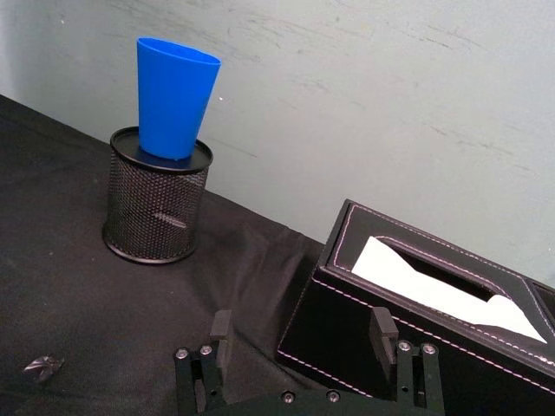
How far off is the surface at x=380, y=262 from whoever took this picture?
About 23.6 cm.
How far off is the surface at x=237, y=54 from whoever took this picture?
About 66.6 cm.
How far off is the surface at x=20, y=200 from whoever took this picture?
About 32.5 cm.
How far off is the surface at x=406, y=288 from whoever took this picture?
About 21.8 cm.
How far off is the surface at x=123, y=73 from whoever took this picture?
About 75.9 cm.
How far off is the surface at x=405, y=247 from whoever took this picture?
About 27.1 cm.
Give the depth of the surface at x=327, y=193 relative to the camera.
The camera is 72.4 cm from the surface at x=327, y=193.
